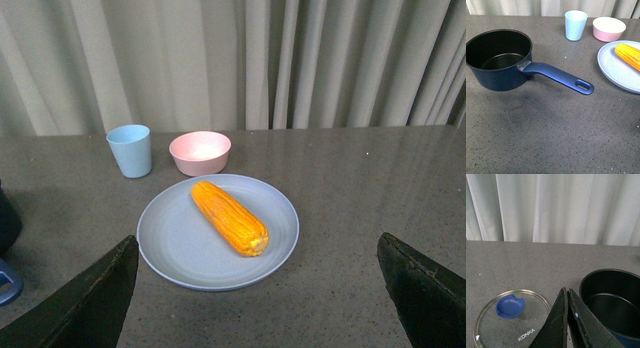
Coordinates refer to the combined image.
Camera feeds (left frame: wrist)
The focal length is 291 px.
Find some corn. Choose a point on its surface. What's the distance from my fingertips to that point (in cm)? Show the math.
Where the fingertips would meet: pixel (255, 242), depth ≈ 10.0 cm
Corn: pixel (228, 217), depth ≈ 38.8 cm
Ahead = object depth − fingertip depth = 38.8 − 10.0 = 28.8 cm
Right of the fingertips ≈ -1.3 cm
Down from the fingertips ≈ 3.1 cm
Total distance = √(ahead² + right² + down²) = √(28.8² + (-1.3)² + 3.1²) = 29.0 cm
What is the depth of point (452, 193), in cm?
50.6
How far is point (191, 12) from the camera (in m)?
0.559
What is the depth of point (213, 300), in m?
0.335
